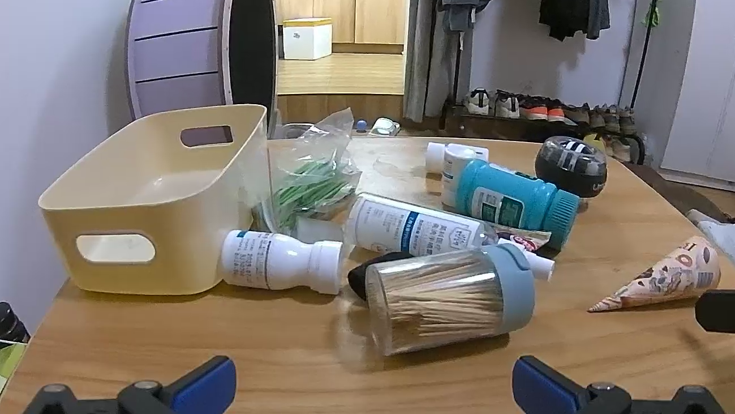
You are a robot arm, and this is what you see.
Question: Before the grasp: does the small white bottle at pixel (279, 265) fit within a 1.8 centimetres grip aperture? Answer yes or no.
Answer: No.

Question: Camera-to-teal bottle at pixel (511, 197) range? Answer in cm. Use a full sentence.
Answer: Along the camera's viewing axis, the teal bottle at pixel (511, 197) is 30.0 centimetres out.

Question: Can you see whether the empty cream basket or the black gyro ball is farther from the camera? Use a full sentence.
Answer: Of the empty cream basket and the black gyro ball, the more remote from the camera is the black gyro ball.

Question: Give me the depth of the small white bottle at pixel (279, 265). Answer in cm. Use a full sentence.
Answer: The camera is separated from the small white bottle at pixel (279, 265) by 23.5 centimetres.

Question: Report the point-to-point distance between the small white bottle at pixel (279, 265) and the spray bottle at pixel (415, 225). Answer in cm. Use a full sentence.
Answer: The distance of the small white bottle at pixel (279, 265) from the spray bottle at pixel (415, 225) is about 8.8 centimetres.

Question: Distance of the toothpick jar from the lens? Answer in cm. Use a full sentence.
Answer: From where the picture was taken, the toothpick jar is about 20.5 centimetres away.

